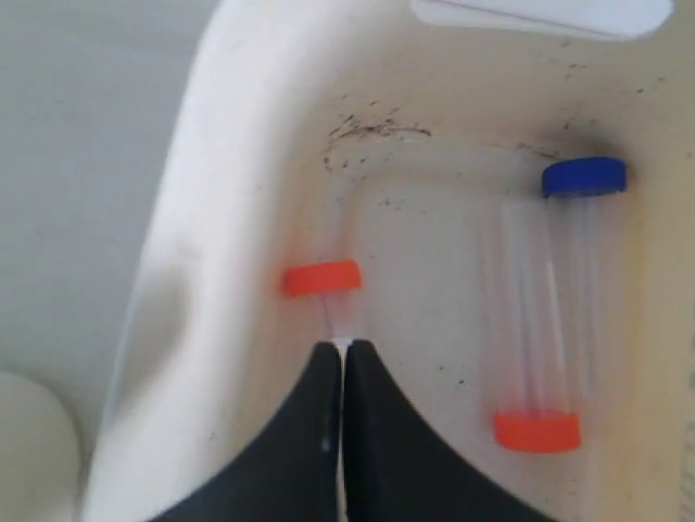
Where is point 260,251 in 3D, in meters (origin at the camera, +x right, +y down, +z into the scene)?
(-0.034, 0.005, 0.210)

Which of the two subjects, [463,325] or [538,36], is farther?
[463,325]

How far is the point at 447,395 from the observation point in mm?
251

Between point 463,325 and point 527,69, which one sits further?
point 463,325

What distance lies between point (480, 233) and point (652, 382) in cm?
9.4

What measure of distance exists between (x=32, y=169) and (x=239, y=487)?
0.277m

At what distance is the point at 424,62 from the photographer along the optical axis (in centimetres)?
21.0

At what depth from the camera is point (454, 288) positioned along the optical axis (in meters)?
0.258

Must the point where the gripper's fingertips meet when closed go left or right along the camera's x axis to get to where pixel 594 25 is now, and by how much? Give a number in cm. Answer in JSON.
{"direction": "right", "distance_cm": 8.1}

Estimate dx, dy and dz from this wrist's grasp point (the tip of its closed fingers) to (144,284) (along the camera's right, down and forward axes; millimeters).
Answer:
(-46, -21, 5)

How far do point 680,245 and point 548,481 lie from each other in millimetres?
117

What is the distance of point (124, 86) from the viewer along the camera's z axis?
0.948 feet

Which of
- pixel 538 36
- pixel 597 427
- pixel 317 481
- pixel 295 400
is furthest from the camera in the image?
pixel 597 427

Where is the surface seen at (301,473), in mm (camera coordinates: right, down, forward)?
(-6, 30, 69)

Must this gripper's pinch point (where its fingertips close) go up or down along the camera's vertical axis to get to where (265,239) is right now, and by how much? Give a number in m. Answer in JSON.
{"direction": "up", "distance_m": 0.032}

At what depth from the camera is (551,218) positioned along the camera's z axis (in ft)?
0.845

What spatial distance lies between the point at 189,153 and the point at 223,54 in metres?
0.027

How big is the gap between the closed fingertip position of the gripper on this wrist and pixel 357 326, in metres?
0.140

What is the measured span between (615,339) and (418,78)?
145 mm

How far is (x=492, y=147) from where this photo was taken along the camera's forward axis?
0.267m

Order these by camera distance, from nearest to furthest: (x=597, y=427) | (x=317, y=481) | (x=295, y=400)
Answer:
(x=317, y=481) → (x=295, y=400) → (x=597, y=427)

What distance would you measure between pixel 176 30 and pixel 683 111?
24.2 centimetres

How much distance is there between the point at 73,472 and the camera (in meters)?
0.258

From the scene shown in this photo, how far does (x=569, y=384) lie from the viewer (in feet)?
0.805

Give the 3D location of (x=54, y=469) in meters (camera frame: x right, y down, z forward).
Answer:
(-0.138, 0.109, 0.255)

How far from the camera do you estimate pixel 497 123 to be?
0.831 feet

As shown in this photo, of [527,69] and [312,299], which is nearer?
[527,69]
